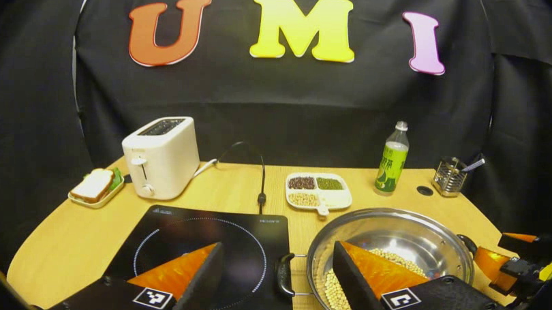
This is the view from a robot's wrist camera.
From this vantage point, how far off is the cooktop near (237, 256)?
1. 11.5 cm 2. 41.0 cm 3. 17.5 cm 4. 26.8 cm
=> 4
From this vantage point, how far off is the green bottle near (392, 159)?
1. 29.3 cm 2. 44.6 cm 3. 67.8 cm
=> 2
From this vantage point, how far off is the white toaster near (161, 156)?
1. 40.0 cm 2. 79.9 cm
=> 1
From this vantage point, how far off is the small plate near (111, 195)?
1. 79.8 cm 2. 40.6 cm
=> 2
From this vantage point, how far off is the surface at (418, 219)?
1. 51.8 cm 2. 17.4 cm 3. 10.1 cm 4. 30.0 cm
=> 4
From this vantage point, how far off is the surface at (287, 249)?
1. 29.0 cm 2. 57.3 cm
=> 1
